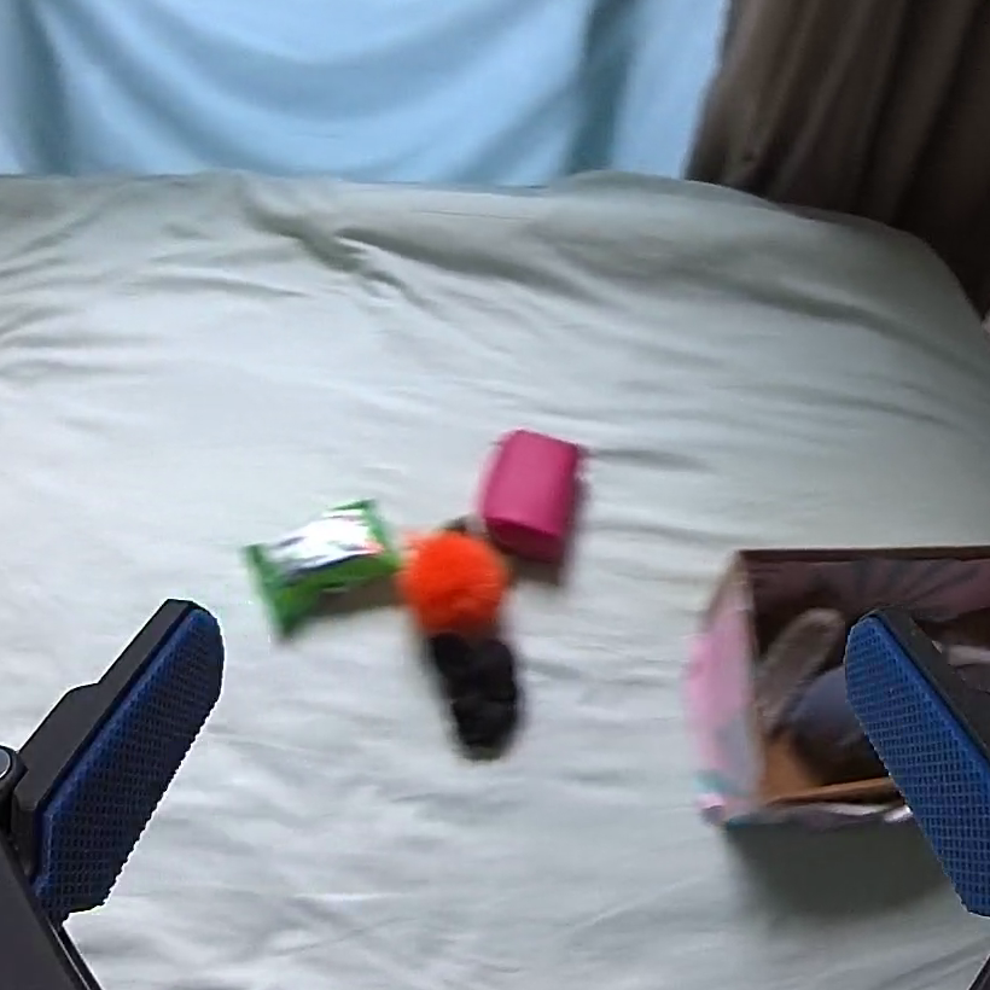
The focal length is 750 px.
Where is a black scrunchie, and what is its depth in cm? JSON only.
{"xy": [477, 699], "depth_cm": 47.7}
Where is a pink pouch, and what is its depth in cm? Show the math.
Pixel: (531, 490)
Edges: (482, 483), (575, 506)
Size in the image = √((575 − 482)² + (506 − 483)²) = 96 px
True size ≈ 7.4 cm
Distance = focal length × true size / size in the image = 750 × 7.4 / 96 = 57.8 cm
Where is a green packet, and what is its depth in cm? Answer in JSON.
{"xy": [320, 560], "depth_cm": 51.2}
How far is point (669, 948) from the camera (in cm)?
37.9
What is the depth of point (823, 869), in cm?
41.7
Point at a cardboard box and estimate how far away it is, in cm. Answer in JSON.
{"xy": [712, 711], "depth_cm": 46.4}
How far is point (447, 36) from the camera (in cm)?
97.6
